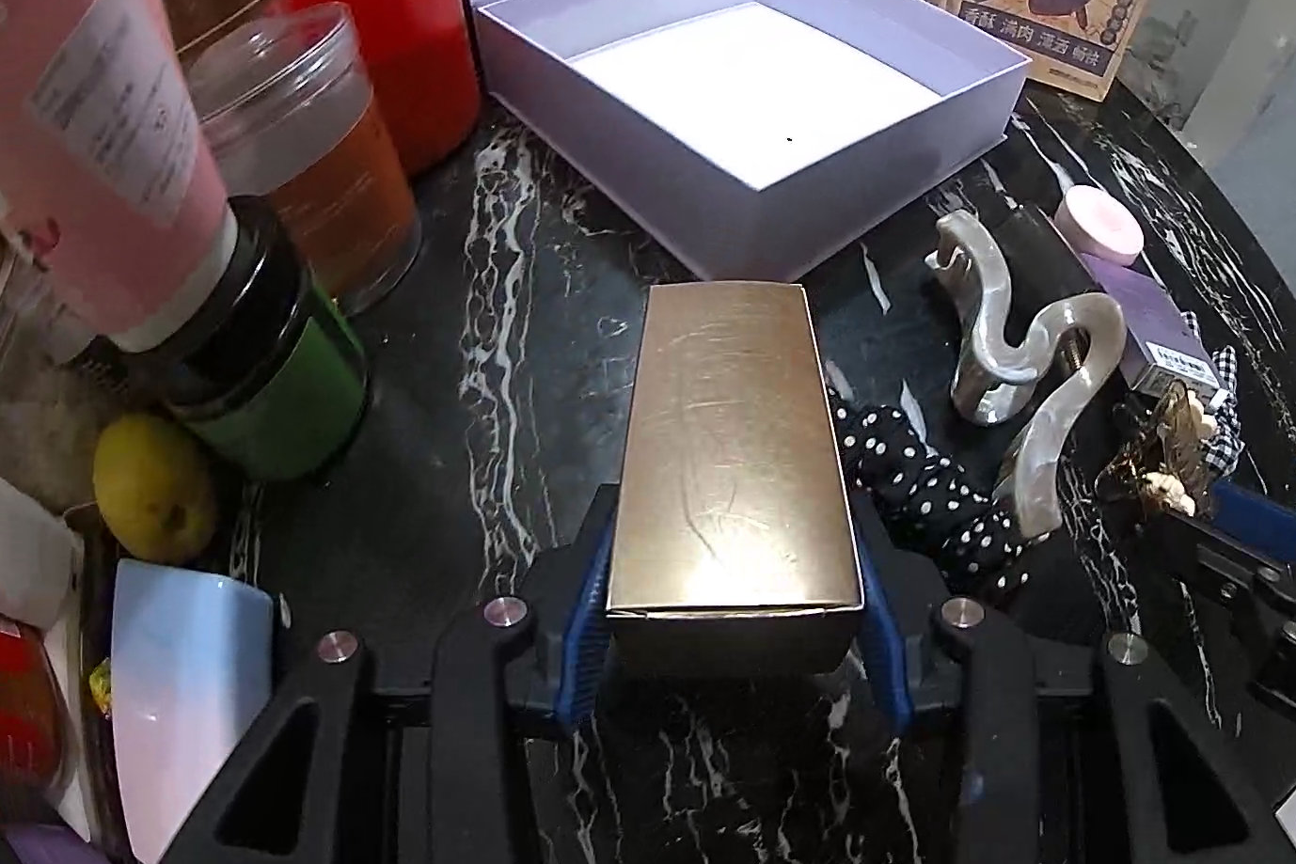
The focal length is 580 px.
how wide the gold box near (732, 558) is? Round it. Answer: 4 centimetres.
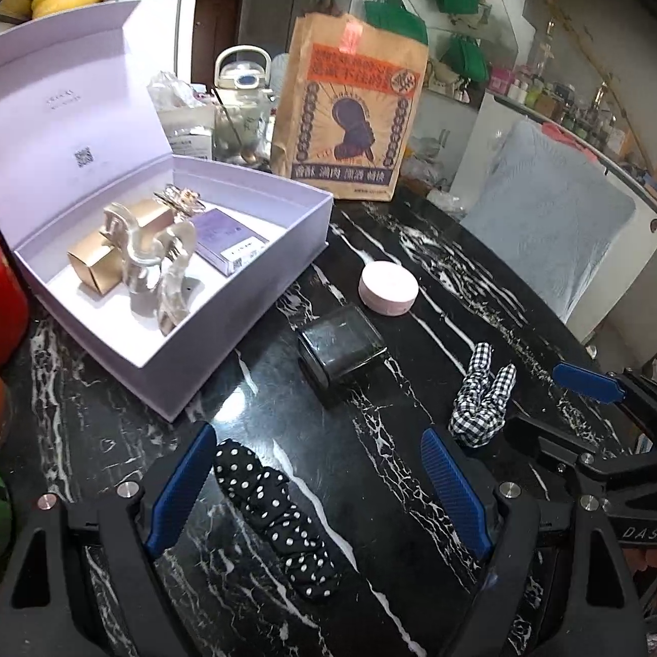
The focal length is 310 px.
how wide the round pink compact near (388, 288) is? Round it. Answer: 5 centimetres.
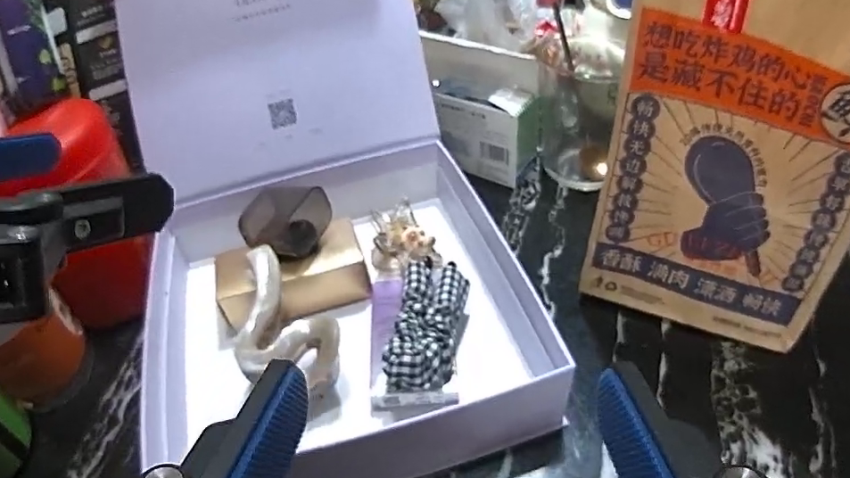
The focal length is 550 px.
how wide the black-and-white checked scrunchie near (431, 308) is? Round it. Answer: 4 centimetres.
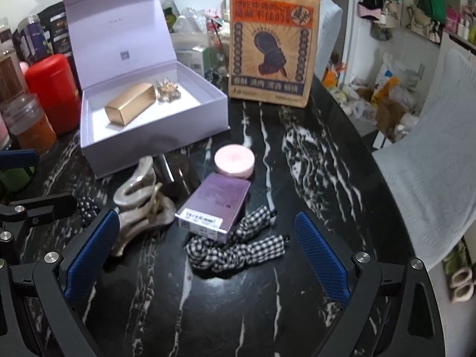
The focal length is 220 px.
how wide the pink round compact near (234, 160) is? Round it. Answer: 5 centimetres.
